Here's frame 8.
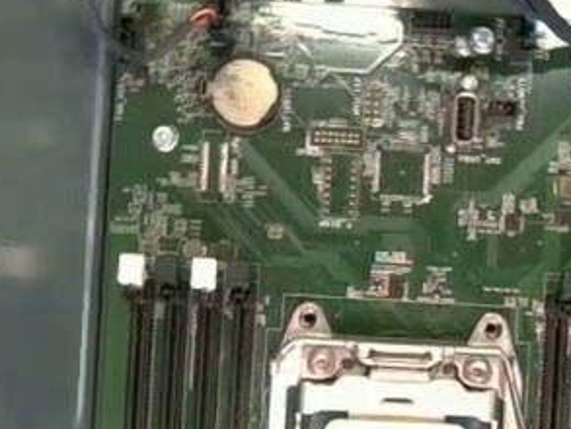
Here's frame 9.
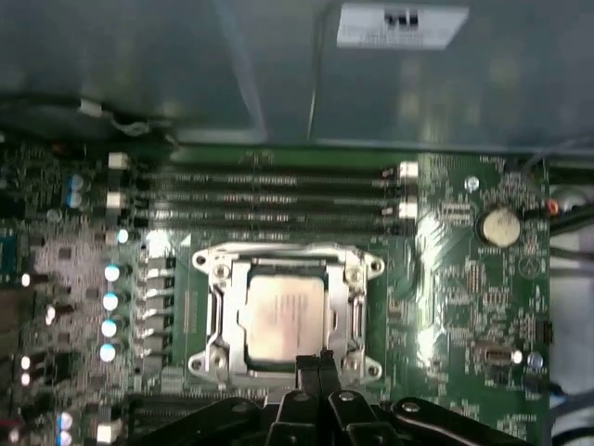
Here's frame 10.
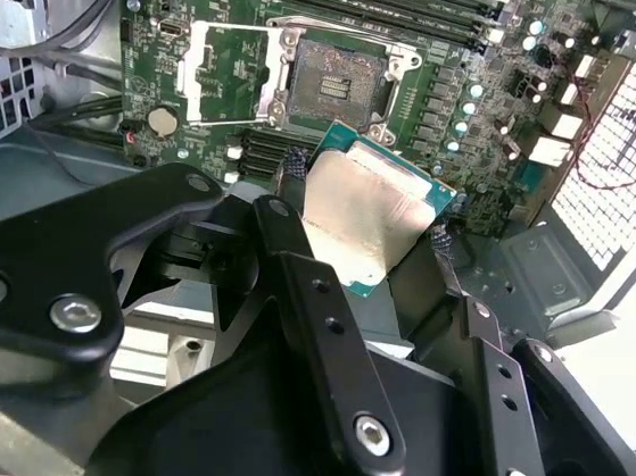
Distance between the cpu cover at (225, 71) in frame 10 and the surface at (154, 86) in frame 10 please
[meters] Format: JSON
{"result_m": 0.052}
